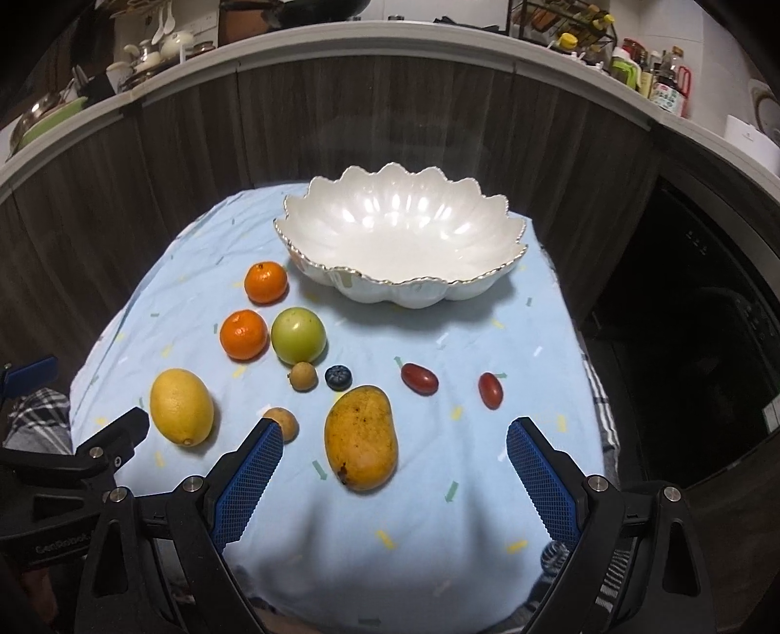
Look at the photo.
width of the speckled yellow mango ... 4.8 centimeters.
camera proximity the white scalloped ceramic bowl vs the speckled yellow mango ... The speckled yellow mango.
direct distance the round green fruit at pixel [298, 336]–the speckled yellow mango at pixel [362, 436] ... 9.9 centimeters.
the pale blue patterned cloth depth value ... 17.6 centimeters.
